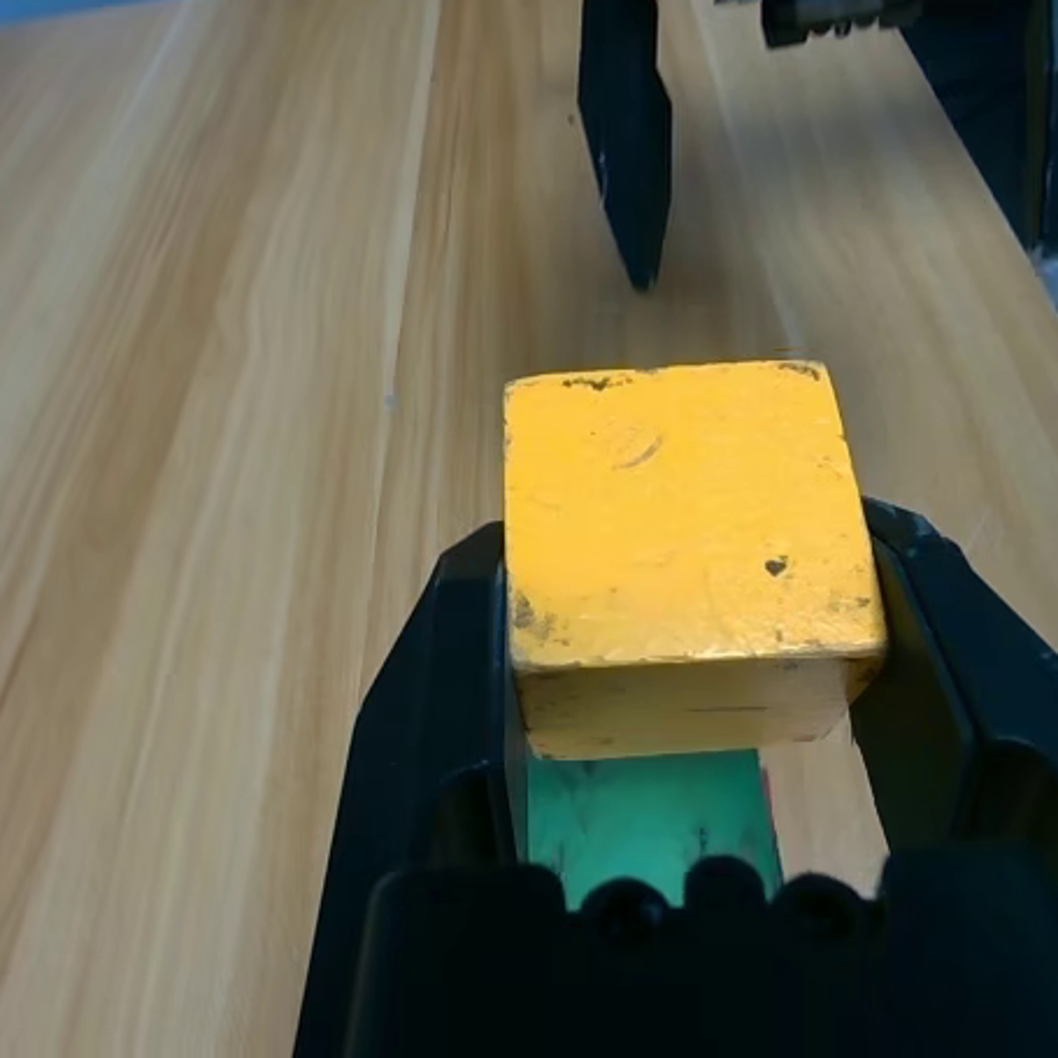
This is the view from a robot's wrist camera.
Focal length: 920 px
[request] Which side of the photo, top or bottom, should a crop start from so that the yellow block seen at column 698, row 603 disappears before the green block seen at column 610, row 819?
[reply] top
[request] Which would a tape measure from the camera show a smaller reading for, the green block seen at column 610, row 819 or the yellow block seen at column 698, row 603?
[reply] the yellow block
[request] Dragging the yellow block seen at column 698, row 603 to the right in the image: away from the centre or toward the centre?
[reply] away from the centre
